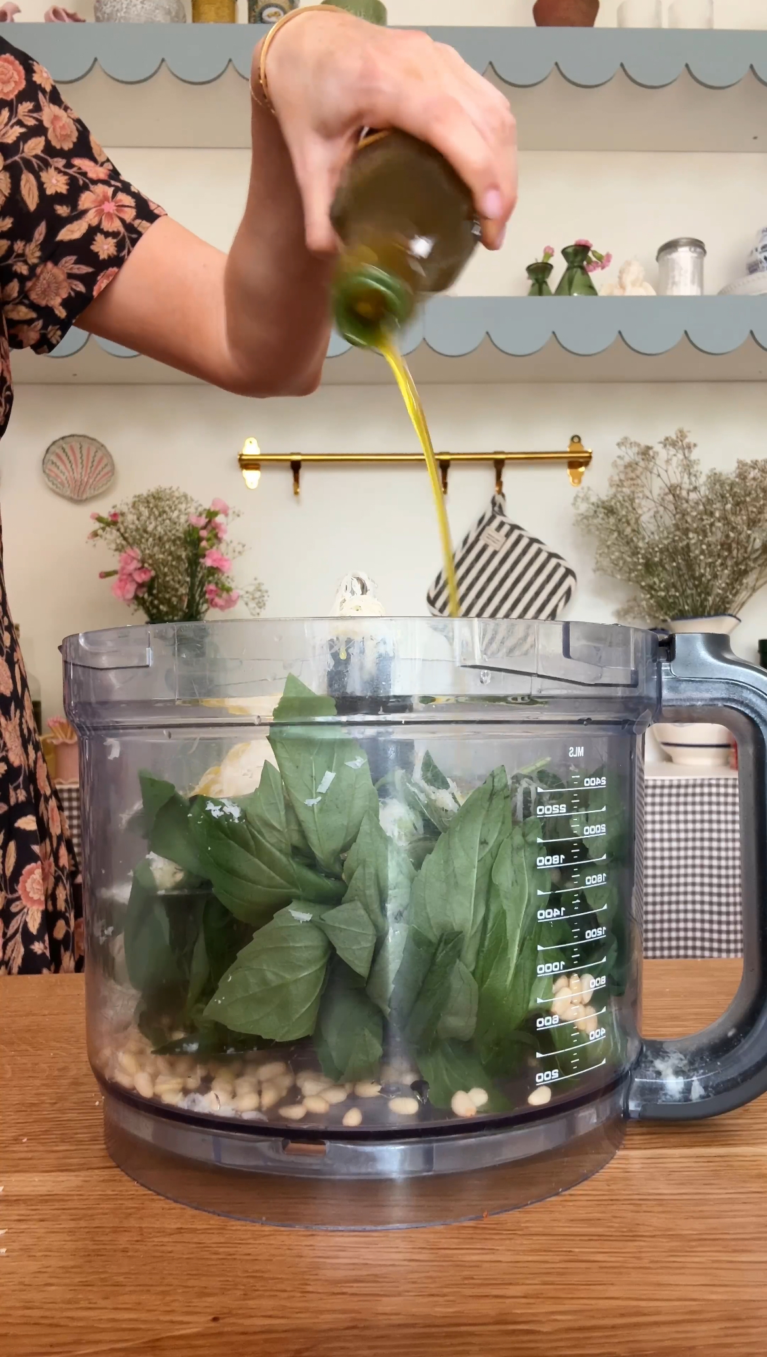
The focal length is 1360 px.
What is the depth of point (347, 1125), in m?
0.621
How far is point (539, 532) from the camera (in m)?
1.646
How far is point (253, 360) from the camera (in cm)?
95.4
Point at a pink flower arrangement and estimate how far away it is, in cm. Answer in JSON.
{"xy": [173, 556], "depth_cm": 151.4}
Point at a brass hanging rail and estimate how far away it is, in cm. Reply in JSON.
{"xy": [444, 460], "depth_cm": 162.5}
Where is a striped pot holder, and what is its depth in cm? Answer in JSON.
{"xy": [505, 573], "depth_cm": 164.6}
